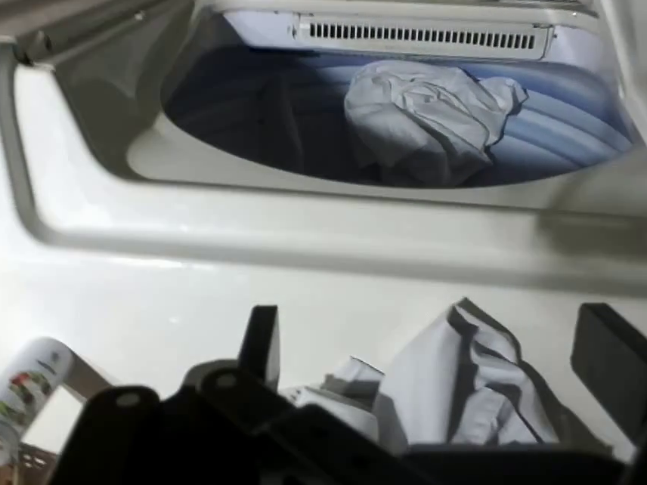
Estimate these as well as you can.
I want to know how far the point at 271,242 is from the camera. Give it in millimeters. Approximately 408 mm.
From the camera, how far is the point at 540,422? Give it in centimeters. Depth: 36.7 cm.
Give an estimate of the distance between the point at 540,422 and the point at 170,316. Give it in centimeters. It comes to 28.0 cm.
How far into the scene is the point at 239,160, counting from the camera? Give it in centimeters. Approximately 46.4 cm.
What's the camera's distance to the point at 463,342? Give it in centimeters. It's roughly 35.7 cm from the lens.
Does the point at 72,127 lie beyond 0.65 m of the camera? no
